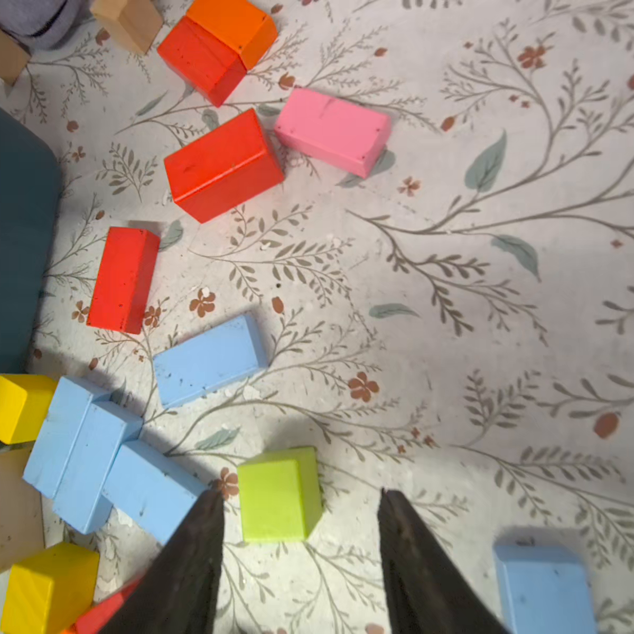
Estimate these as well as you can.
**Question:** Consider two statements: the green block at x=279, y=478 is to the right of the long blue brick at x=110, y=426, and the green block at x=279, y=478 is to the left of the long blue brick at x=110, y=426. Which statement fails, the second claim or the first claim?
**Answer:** the second claim

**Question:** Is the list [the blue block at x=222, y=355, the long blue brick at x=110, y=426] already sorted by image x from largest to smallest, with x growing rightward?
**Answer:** yes

